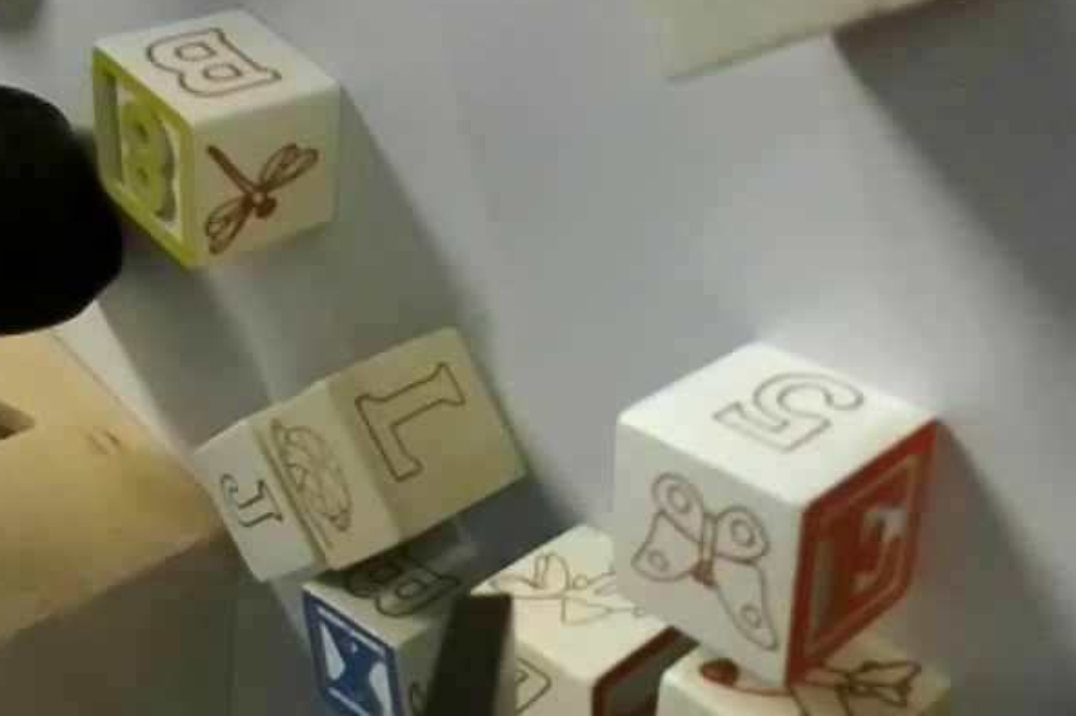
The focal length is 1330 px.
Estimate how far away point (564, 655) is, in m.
0.208
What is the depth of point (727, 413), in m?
0.177
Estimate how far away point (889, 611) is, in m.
0.197
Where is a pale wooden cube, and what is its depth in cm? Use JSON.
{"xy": [217, 108], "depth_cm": 22.1}
